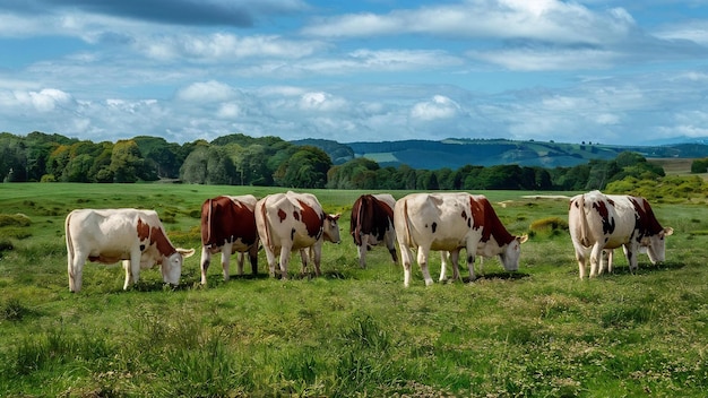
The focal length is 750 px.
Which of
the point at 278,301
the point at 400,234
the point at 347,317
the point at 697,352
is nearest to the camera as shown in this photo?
the point at 697,352

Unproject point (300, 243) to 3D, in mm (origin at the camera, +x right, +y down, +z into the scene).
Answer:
(-1702, 1415, 23906)

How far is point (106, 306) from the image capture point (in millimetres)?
18578

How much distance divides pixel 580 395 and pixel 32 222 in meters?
41.3

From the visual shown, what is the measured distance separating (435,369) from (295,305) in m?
6.51

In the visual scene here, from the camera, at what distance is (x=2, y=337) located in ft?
49.4

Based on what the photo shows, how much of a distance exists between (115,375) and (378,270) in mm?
14882

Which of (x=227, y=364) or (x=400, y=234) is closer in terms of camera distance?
(x=227, y=364)

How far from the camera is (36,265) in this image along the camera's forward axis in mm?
29047

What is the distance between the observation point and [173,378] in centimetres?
1041

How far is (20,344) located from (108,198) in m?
57.6

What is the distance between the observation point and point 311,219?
24.1 meters

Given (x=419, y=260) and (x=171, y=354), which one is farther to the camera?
(x=419, y=260)

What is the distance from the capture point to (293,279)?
73.5 ft

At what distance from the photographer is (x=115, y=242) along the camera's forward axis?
21.6 meters

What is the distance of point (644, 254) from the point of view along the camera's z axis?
29547mm

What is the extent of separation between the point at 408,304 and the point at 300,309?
8.02ft

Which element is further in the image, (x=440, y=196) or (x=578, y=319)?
(x=440, y=196)

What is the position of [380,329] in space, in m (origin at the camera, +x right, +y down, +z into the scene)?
(0.48, 2.36, 13.62)

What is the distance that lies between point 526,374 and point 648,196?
6873 cm

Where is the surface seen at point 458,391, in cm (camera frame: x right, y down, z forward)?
(145, 267, 1043)

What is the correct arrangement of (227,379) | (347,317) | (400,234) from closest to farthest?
(227,379) → (347,317) → (400,234)

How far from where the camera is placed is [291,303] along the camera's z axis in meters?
17.8
